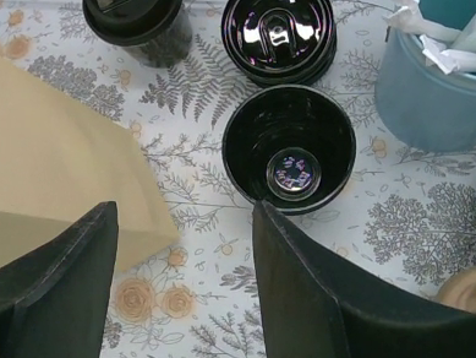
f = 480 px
Operator: If a cover slid in from the right edge of the image, would the ringed black lid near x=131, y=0 be hidden before or after the black cup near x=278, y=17?
a) after
b) before
Robot: a
Operator: To tow the ringed black lid over to the black cup, which way should the robot drag it, right or left?
a) right
b) left
Robot: a
